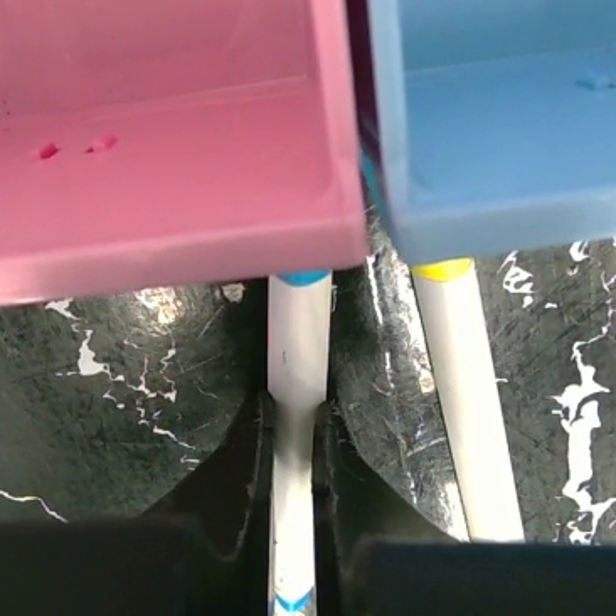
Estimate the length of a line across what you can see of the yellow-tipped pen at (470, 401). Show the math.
Physical size ≈ 1.3 cm
Edge pixels: (442, 408), (498, 396)
Size in pixels = √((498 - 442)² + (408 - 396)²) = 57 px
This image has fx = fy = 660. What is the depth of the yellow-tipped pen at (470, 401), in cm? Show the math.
Distance = focal length × physical size / size in pixels = 660 × 1.3 / 57 = 15.1 cm
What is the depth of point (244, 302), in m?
0.140
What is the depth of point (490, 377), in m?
0.146
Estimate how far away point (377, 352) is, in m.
0.147
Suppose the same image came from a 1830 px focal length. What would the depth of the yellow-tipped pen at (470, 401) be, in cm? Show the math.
Distance = focal length × physical size / size in pixels = 1830 × 1.3 / 57 = 41.7 cm
